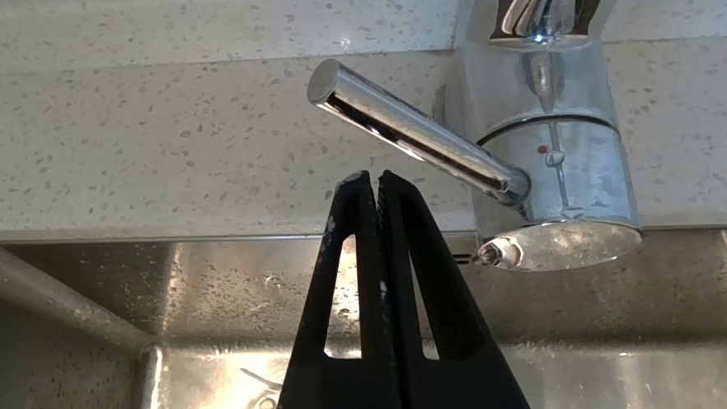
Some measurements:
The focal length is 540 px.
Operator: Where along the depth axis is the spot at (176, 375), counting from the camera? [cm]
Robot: Estimated at 42.2cm.
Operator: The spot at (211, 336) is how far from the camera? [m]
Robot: That's 0.402m.
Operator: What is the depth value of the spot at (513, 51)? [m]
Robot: The spot at (513, 51) sits about 0.169m away.
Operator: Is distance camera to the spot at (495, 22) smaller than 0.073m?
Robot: No
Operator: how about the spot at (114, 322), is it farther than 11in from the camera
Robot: Yes
